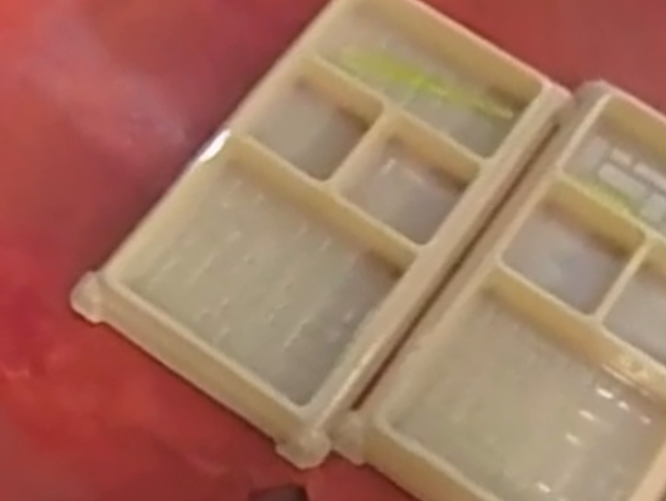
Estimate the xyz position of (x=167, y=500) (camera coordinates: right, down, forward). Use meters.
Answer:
(-0.043, 0.064, 0.318)

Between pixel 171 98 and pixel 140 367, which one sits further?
pixel 171 98

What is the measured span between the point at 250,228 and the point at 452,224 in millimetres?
57

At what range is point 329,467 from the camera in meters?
0.326

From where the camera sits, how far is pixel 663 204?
1.197ft

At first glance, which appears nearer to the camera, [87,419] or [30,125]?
[87,419]

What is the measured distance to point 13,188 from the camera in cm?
35.4

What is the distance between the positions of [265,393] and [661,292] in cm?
11.8

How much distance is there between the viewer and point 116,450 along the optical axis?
323 mm

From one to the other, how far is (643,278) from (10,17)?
204mm

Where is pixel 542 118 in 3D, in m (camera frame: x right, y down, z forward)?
(0.061, -0.039, 0.365)

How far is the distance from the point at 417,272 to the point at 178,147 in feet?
0.265

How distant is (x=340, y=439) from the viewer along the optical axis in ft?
1.076

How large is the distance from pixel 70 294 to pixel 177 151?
54mm

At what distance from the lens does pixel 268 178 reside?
354mm

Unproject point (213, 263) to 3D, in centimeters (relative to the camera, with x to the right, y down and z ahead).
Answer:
(-3.3, 0.4, 34.6)

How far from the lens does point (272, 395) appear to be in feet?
1.070

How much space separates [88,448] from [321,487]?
2.44 inches

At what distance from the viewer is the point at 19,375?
0.330 m

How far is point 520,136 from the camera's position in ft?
1.182
